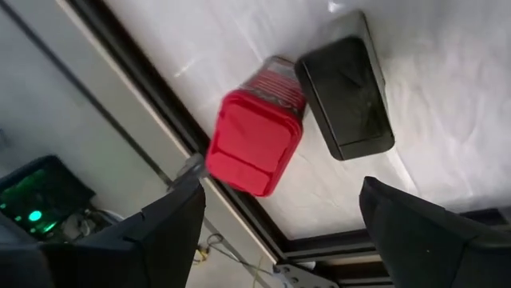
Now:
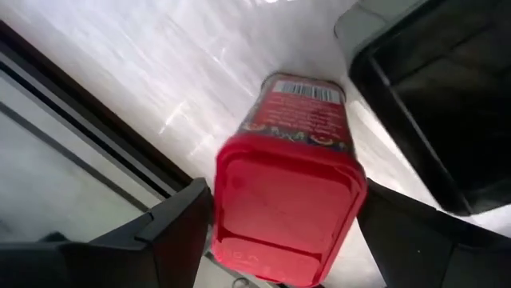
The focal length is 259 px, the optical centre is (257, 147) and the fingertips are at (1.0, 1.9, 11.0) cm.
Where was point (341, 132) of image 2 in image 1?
[299, 104]
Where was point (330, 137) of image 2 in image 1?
[290, 104]
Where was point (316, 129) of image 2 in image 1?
[284, 97]
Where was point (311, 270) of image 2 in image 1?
[263, 183]
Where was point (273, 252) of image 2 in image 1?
[243, 167]
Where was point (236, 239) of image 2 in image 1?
[223, 154]
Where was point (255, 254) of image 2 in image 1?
[232, 167]
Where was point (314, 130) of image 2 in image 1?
[282, 97]
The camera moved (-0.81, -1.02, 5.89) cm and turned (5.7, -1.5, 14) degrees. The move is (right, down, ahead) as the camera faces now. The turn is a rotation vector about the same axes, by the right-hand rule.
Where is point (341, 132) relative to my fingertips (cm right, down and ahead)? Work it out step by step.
Match in image 1: (299, 104)
Lens distortion: small
With the camera's turn undone = (299, 104) rotated by (-5.7, 1.5, -14) degrees = (297, 120)
Parallax in x = 297 - 341 = -44 px
Pixels from centre = 297 - 257 = 40 px
Depth = (focal length · move right - pixels from centre · move ahead) / parallax = (259 · (-0.81) - 40 · 5.89) / (-44) = (-209.79 - 235.6) / (-44) = -445.39 / (-44) = 10.1 cm
Right of the camera = (x - centre x) · depth / focal length = (341 - 257) · 10.1 / 259 = 3.3 cm
Down from the camera = (y - centre y) · depth / focal length = (132 - 147) · 10.1 / 259 = -0.6 cm
From the fingertips = (right, down, depth) - fingertips = (3.3, -0.6, 10.1) - (1.0, 1.9, 11.0) = (2.3, -2.5, -0.9) cm
Between the fingers? no
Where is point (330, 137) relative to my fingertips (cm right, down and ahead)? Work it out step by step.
Match in image 1: (290, 104)
Lens distortion: small
With the camera's turn undone = (290, 104) rotated by (-5.7, 1.5, -14) degrees = (288, 122)
Parallax in x = 288 - 330 = -42 px
Pixels from centre = 288 - 257 = 31 px
Depth = (focal length · move right - pixels from centre · move ahead) / parallax = (259 · (-0.81) - 31 · 5.89) / (-42) = (-209.79 - 182.59) / (-42) = -392.38 / (-42) = 9.3 cm
Right of the camera = (x - centre x) · depth / focal length = (330 - 257) · 9.3 / 259 = 2.6 cm
Down from the camera = (y - centre y) · depth / focal length = (137 - 147) · 9.3 / 259 = -0.4 cm
From the fingertips = (right, down, depth) - fingertips = (2.6, -0.4, 9.3) - (1.0, 1.9, 11.0) = (1.6, -2.3, -1.7) cm
Between the fingers? no
